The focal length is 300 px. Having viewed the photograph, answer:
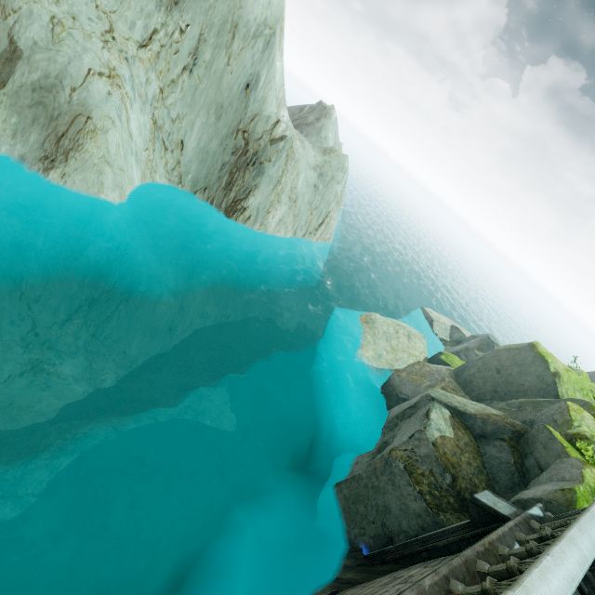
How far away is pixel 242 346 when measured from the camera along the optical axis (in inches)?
918

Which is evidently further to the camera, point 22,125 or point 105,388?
point 105,388

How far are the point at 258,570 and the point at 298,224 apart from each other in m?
20.5

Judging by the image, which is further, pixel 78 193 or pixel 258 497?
pixel 78 193

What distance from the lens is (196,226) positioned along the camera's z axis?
1989 centimetres

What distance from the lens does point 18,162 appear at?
12.6 metres

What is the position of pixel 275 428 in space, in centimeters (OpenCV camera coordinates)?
(-114, 683, 1556)

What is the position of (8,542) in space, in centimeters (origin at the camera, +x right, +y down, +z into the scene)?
(-792, 672, 816)

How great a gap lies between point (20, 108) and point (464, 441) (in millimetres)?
21413

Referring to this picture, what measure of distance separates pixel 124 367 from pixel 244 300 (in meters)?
9.21

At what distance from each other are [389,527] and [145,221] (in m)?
18.0

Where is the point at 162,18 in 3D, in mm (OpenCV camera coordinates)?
(-6675, -13785, 14680)

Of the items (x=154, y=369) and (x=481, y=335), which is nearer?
(x=154, y=369)

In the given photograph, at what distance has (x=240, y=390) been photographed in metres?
15.9

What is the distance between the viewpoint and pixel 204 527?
10930 mm

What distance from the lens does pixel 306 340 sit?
3212 centimetres

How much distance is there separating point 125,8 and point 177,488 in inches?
828

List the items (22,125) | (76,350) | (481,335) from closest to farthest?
(22,125) < (76,350) < (481,335)

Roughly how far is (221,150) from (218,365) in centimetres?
1462

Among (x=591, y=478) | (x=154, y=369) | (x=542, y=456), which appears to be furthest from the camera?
(x=154, y=369)

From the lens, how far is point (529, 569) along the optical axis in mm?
3389

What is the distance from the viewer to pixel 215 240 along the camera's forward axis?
20.3 metres

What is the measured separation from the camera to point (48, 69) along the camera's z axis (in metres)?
12.1
